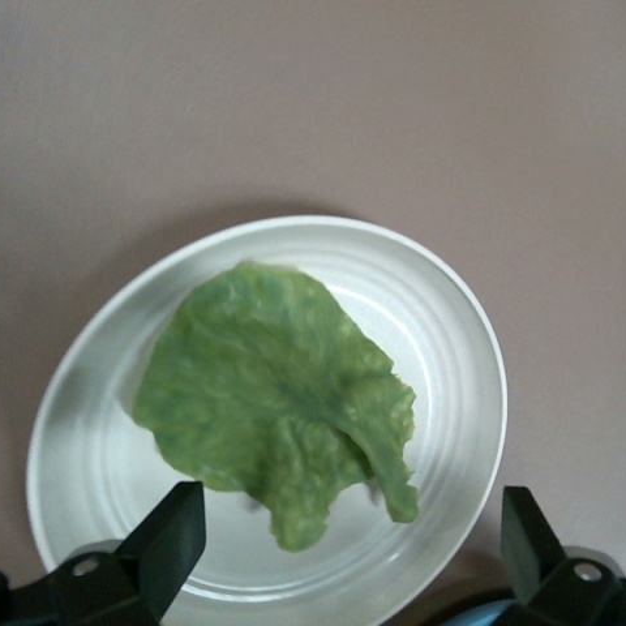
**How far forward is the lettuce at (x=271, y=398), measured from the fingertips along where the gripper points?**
About 0.047 meters

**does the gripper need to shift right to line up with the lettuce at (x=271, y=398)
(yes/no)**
No

